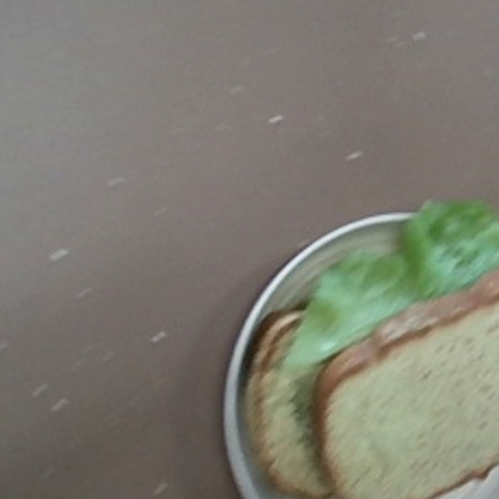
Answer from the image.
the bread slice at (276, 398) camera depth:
16.8 inches
